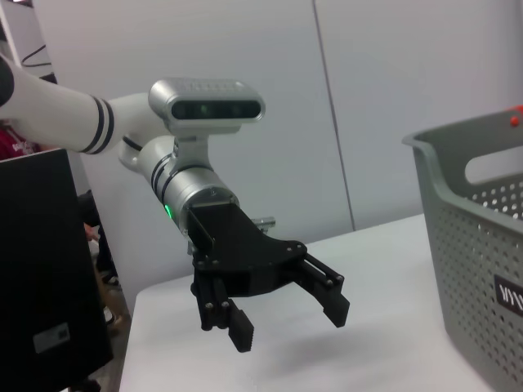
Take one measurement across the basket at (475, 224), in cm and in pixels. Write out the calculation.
Physical size ≈ 20.9 cm
Edges: (462, 122), (462, 354)
Size in the image = 354 − 122 = 232 px
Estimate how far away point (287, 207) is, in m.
0.826
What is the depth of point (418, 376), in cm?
42.8
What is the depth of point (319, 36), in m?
0.772
